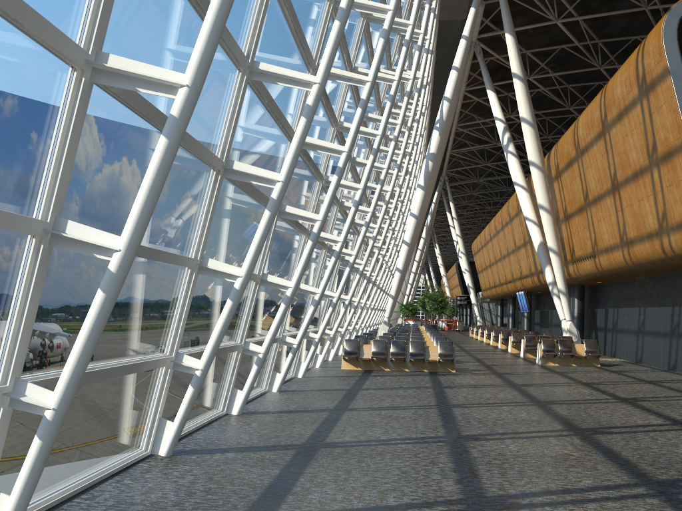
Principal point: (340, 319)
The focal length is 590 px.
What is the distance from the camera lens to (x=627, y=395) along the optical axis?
1225 centimetres

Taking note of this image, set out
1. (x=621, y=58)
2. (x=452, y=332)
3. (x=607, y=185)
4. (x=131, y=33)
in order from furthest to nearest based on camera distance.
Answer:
(x=452, y=332), (x=621, y=58), (x=607, y=185), (x=131, y=33)

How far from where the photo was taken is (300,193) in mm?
10555

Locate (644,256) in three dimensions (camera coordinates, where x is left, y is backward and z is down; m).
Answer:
(-8.25, -15.96, -1.71)

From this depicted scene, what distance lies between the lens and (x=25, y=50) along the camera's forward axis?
3.35 metres

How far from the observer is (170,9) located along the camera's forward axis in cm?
472

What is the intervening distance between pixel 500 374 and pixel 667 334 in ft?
21.4

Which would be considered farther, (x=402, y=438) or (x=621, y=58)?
(x=621, y=58)

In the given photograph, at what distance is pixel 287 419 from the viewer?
8942mm

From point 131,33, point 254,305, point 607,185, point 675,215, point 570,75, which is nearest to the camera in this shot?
point 131,33

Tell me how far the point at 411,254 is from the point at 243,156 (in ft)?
56.7

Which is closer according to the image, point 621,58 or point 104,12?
point 104,12

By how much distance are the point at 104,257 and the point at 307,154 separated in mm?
6668

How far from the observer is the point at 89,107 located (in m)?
4.06

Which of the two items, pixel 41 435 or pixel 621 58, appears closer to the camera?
pixel 41 435

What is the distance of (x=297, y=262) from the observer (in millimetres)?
11865

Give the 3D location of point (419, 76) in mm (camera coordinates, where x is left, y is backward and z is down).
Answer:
(-2268, -16875, -6991)

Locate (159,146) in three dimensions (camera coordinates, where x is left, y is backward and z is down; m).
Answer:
(1.16, -3.74, -1.10)

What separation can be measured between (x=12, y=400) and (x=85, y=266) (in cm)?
115

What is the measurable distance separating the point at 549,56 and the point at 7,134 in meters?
38.7

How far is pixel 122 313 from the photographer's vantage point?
531 centimetres

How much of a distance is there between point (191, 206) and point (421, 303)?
179ft

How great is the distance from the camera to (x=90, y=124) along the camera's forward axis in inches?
162
